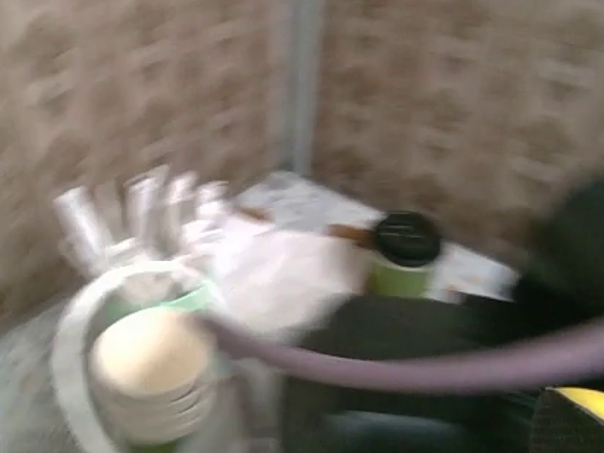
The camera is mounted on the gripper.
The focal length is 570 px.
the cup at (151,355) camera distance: 0.44 meters.
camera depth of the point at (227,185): 0.94 meters.
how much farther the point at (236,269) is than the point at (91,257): 0.21 meters.
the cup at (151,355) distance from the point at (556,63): 0.59 meters.
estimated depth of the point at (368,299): 0.20 meters.
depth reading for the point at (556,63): 0.72 meters.
